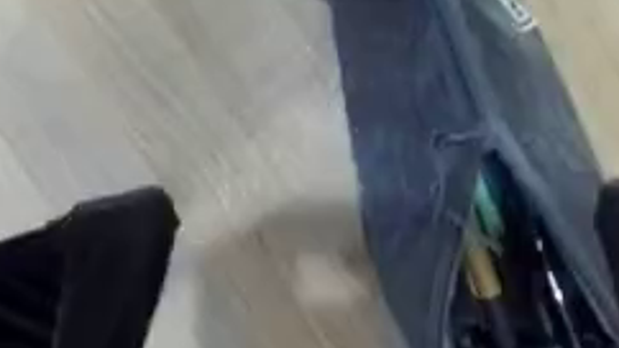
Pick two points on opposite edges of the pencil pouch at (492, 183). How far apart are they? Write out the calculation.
Physical size ≈ 10.0 cm
Opposite edges: (362, 213), (594, 160)
Apparent size = √((594 - 362)² + (213 - 160)²) = 238 px
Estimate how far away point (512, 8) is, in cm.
39.0
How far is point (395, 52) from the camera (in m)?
0.369
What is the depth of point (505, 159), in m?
0.342
